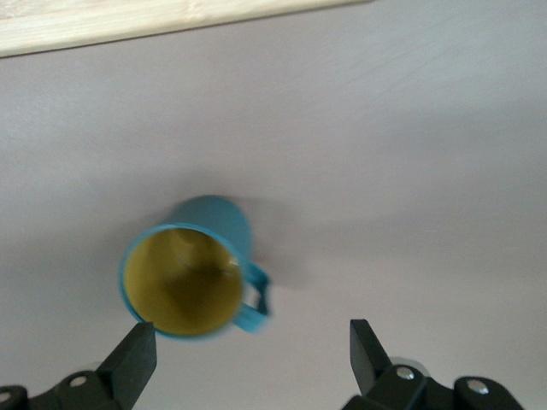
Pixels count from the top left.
the cup horizontal offset from tool tip (cm; positive means right) = -6
jaw tip to the handle distance (cm) = 11
